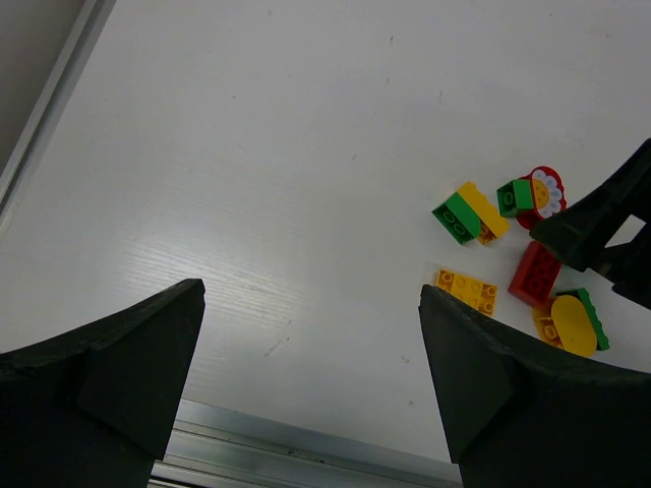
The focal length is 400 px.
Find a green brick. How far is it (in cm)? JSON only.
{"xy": [582, 294], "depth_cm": 39.7}
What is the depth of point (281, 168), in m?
0.41
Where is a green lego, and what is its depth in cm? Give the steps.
Position in the image: (455, 214)
Endpoints: (445, 202), (475, 237)
Size in the image = √((475 - 445)² + (237 - 202)²) = 46 px
True size ≈ 4.5 cm
Distance = focal length · true size / size in the image = 400 · 4.5 / 46 = 39.1 cm
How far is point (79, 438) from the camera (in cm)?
7.6
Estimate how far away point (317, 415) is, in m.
0.36
